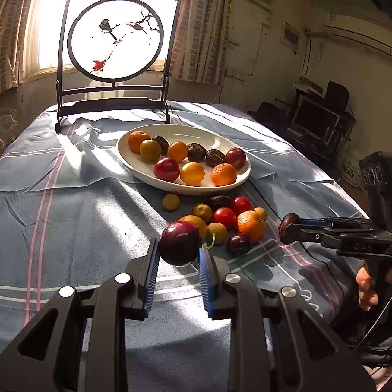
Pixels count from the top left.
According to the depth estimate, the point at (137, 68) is 18.4 in from the camera.
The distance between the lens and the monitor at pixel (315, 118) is 51.8 in.
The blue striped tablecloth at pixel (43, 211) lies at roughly 7.6 in from the camera.
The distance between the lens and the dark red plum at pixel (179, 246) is 4.3 in.
